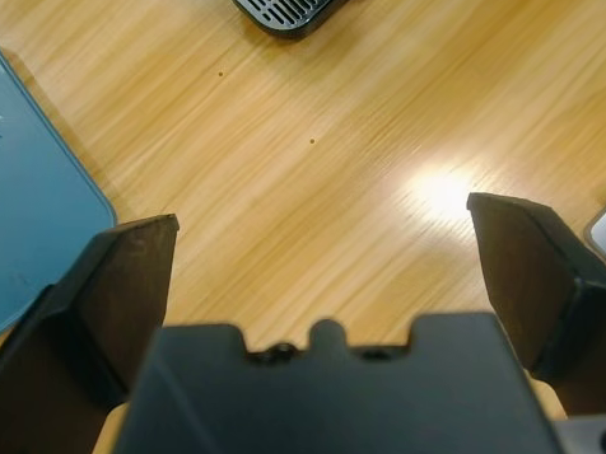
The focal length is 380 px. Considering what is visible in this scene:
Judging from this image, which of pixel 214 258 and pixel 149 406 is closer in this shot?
pixel 149 406

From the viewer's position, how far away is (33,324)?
70mm

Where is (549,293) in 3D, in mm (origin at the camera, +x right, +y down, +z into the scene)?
(53, 14, 78)

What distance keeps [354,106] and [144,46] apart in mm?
188

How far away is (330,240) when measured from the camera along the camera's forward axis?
317mm

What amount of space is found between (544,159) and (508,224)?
275 millimetres

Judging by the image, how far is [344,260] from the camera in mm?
315

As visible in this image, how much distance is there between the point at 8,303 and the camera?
31.9 centimetres

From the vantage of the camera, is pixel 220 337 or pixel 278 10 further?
pixel 278 10

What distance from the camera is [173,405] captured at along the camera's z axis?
4.8 cm

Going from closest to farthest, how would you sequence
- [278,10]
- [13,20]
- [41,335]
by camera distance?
1. [41,335]
2. [278,10]
3. [13,20]

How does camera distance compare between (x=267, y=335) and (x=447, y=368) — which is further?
(x=267, y=335)

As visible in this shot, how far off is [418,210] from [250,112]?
0.17 m

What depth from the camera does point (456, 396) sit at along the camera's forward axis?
46 millimetres

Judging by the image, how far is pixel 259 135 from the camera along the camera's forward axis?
32.7cm

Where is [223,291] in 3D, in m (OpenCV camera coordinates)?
(-0.066, 0.054, 0.316)

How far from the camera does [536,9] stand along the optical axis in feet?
1.09

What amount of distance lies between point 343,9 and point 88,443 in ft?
1.17

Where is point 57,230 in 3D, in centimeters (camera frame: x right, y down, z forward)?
(-20.4, 0.3, 32.4)

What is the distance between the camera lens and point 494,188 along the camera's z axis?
317mm

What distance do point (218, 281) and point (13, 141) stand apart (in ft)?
0.69

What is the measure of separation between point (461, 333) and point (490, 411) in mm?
12

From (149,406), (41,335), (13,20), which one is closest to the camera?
(149,406)
